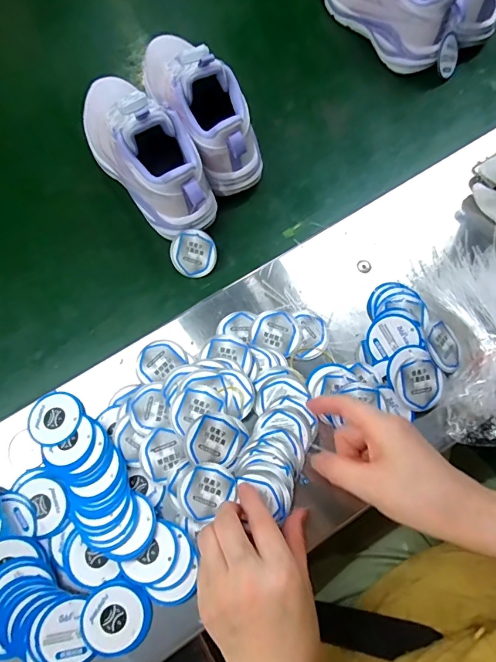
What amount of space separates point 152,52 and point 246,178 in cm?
17.5

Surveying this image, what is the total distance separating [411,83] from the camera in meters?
0.54

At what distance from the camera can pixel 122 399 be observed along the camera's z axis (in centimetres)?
39.1

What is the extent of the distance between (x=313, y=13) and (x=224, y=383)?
19.85 inches

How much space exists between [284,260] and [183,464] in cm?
21.4

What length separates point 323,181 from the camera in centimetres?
50.1

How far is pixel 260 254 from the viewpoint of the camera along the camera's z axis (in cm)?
46.5

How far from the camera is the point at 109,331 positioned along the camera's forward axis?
44.6 cm

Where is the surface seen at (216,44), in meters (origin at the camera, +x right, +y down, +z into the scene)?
(-0.041, -0.371, 0.559)

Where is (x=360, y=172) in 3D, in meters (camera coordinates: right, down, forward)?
(0.131, -0.183, 0.500)

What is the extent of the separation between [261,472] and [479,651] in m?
0.18

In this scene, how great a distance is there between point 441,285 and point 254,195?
22.2 centimetres

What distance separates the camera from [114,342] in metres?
0.44

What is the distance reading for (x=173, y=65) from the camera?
0.45m

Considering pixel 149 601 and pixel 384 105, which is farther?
pixel 384 105

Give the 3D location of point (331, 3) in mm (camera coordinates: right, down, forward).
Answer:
(108, -423, 559)

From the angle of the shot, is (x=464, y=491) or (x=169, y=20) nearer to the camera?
(x=464, y=491)

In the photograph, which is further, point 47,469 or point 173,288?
point 173,288

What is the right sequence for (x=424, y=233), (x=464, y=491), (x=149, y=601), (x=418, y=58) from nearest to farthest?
(x=464, y=491) < (x=149, y=601) < (x=424, y=233) < (x=418, y=58)

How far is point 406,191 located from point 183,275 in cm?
26.3

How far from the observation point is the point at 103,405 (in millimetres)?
391

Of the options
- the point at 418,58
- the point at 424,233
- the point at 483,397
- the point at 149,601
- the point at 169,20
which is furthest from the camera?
the point at 169,20

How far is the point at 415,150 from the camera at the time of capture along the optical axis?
511 millimetres
